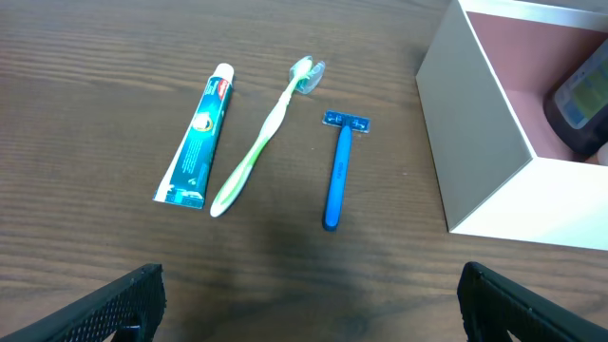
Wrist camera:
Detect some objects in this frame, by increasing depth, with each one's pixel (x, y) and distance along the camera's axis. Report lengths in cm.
white box: [485, 73], 20.2 cm
blue toothpaste tube: [185, 180], 22.1 cm
blue razor: [348, 123], 27.9 cm
dark bottle: [577, 110], 28.5 cm
green white toothbrush: [303, 78], 30.3 cm

